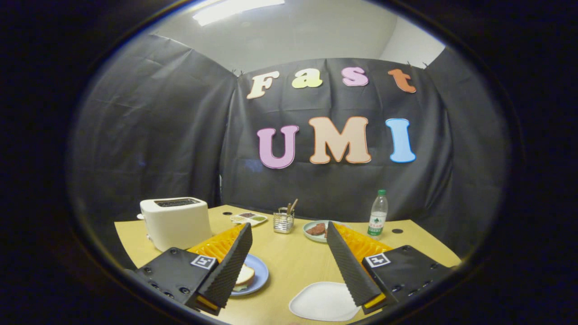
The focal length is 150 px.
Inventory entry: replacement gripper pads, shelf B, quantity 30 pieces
<question>The surface at [286, 272] or the blue plate at pixel [261, 276]: which one is farther away from the camera?</question>
<answer>It's the surface at [286, 272].</answer>
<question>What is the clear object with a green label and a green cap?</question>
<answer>A plastic bottle</answer>
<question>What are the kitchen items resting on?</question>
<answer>A light wooden table</answer>
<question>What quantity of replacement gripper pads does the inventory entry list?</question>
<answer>30 pieces</answer>
<question>Find the depth of the toaster at pixel [175, 222].</question>
<answer>Depth: 28.2 cm.</answer>
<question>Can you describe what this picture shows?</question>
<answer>A fisheye view past two black and orange gripper fingers shows a table with kitchen items on it, in front of dark curtains with large colourful letters.</answer>
